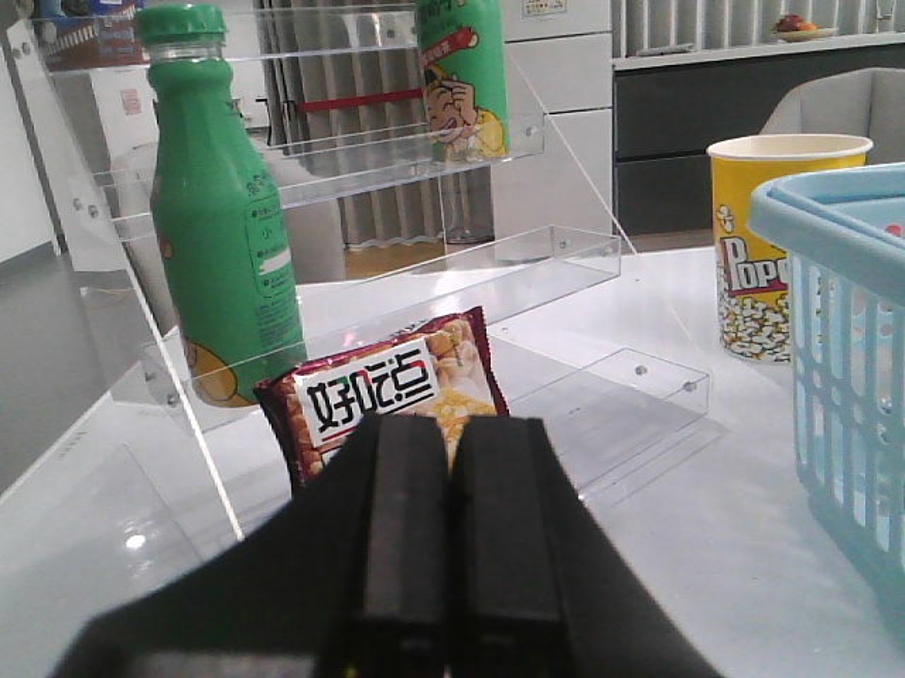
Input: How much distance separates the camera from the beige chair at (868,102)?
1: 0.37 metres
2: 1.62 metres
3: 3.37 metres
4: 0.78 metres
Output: 2
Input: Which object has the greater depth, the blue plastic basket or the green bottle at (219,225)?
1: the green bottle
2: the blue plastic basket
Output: 1
